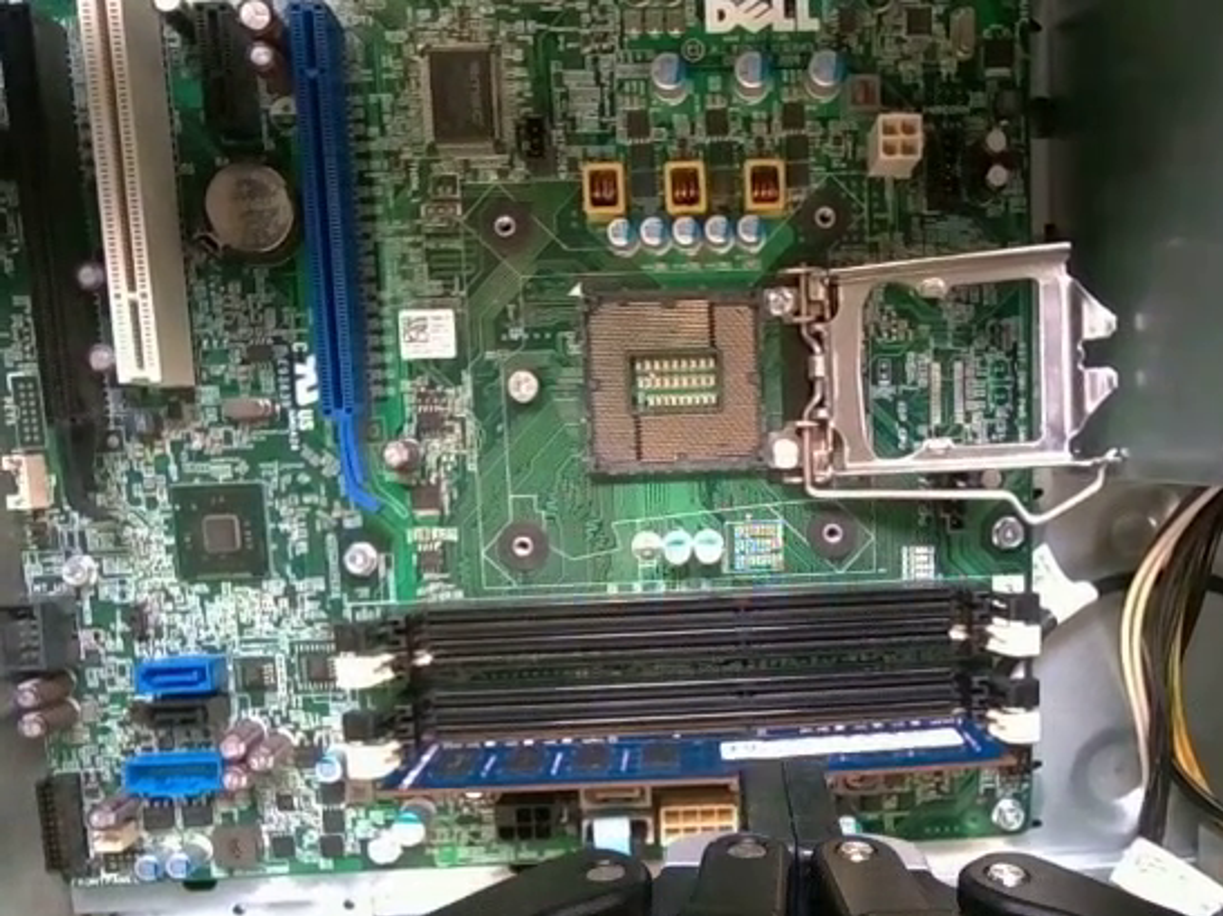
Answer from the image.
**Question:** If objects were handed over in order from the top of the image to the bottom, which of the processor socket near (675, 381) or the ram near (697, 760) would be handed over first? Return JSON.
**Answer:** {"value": "the processor socket"}

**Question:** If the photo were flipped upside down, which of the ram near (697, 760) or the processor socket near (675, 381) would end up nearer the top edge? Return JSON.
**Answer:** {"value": "the ram"}

